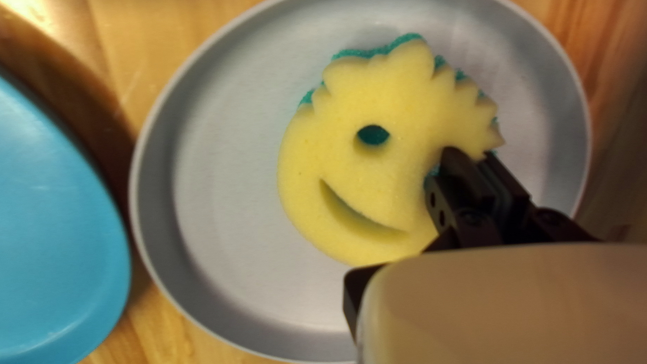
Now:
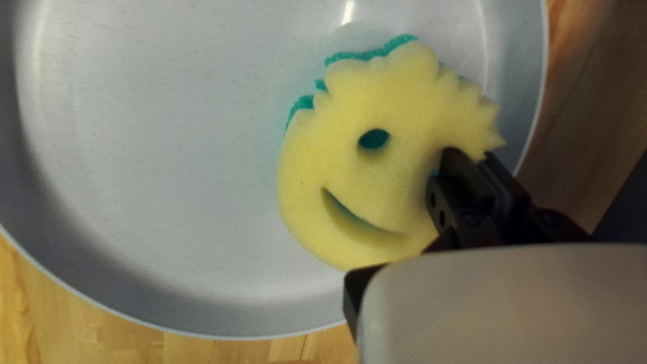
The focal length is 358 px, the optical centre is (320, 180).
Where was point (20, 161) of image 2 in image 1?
[187, 263]
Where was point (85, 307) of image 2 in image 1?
[231, 347]
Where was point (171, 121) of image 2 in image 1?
[284, 216]
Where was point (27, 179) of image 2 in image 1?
[192, 274]
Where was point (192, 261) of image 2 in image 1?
[307, 307]
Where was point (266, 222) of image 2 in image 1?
hidden
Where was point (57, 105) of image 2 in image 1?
[206, 222]
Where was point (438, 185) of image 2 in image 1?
on the gripper
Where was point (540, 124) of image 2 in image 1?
[593, 157]
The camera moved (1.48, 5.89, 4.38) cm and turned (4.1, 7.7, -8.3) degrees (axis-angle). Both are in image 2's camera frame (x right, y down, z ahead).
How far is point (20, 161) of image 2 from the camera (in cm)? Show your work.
Same point in image 1: (187, 263)
Lens distortion: small
Without the rotation = (187, 263) rotated by (-4.1, -7.7, 8.3) degrees = (112, 271)
Shift in y = 271 − 161 = 110 px
Pixels from centre = 271 − 180 = 91 px
Depth = (focal length × move down − pixels from centre × move ahead) ÷ shift = (358 × 5.89 − 91 × 4.38) ÷ 110 = (2108.62 − 398.58) ÷ 110 = 1710.04 ÷ 110 = 15.5 cm
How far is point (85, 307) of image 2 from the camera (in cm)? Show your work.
Same point in image 1: (231, 347)
Lens distortion: small
Without the rotation = (231, 347) rotated by (-4.1, -7.7, 8.3) degrees = (146, 369)
Shift in y = 369 − 307 = 62 px
Pixels from centre = 369 − 180 = 189 px
Depth = (focal length × move down − pixels from centre × move ahead) ÷ shift = (358 × 5.89 − 189 × 4.38) ÷ 62 = (2108.62 − 827.82) ÷ 62 = 1280.8 ÷ 62 = 20.7 cm
